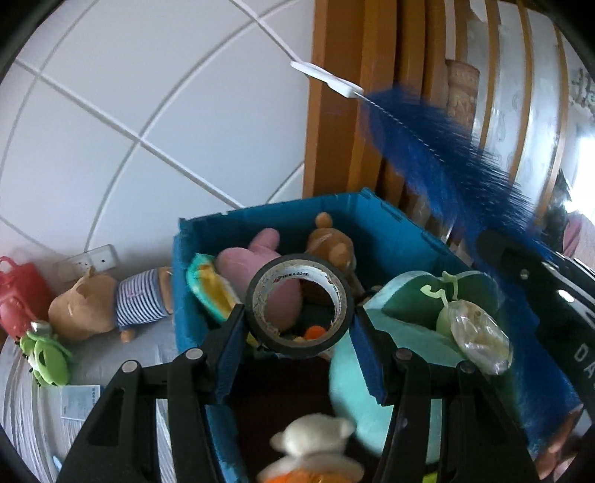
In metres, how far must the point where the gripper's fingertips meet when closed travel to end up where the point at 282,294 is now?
0.205

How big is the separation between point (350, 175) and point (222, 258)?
0.473 m

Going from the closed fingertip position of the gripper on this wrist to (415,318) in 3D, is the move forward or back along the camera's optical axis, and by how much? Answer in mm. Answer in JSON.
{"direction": "forward", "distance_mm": 78}

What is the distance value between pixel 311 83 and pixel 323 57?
81 millimetres

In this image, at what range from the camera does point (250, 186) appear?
610 millimetres

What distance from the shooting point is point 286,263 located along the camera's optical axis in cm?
12.1

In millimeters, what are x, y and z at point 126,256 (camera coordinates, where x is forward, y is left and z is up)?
(523, 490, -15)

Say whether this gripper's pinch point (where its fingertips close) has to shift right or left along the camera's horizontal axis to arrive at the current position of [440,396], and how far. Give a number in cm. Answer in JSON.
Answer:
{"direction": "right", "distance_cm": 5.3}

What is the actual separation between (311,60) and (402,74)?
0.858 ft

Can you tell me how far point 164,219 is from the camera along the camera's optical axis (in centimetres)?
53.5

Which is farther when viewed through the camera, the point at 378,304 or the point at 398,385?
the point at 378,304

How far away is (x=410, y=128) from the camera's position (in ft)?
0.336

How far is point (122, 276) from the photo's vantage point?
0.542 metres

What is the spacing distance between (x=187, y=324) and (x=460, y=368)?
0.699ft

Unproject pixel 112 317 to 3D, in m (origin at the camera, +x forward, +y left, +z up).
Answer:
(0.404, 0.450, -0.161)

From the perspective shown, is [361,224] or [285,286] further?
[361,224]

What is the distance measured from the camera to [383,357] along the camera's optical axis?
0.074m

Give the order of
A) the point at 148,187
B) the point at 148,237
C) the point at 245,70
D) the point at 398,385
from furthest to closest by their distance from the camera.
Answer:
the point at 148,237, the point at 148,187, the point at 245,70, the point at 398,385

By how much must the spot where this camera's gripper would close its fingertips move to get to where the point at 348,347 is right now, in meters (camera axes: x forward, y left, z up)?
(0.052, -0.045, -0.049)

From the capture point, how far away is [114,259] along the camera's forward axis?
49.7cm

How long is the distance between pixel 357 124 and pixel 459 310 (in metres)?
0.529

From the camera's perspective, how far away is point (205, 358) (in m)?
0.074

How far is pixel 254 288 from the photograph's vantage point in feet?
0.367

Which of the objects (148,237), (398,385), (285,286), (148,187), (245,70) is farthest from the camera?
(148,237)

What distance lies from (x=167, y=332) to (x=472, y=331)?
1.961 ft

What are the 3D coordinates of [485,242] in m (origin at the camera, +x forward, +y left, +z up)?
(0.086, -0.095, 0.005)

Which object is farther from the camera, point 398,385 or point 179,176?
point 179,176
